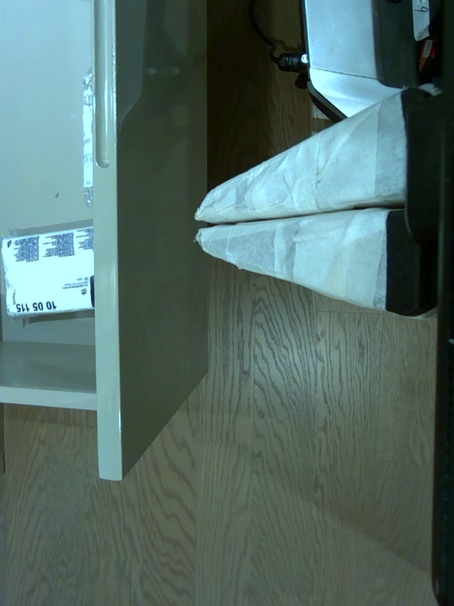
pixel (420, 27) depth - 51 centimeters.
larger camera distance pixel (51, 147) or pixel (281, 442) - Pixel (281, 442).
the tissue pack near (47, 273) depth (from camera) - 48 centimeters.
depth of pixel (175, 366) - 39 centimeters.
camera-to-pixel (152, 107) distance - 31 centimeters.
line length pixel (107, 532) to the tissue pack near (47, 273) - 81 centimeters.
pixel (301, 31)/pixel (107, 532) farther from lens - Pixel (107, 532).
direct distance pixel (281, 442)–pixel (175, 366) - 59 centimeters.
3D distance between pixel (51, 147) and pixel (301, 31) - 38 centimeters.
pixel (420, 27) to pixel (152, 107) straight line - 44 centimeters.
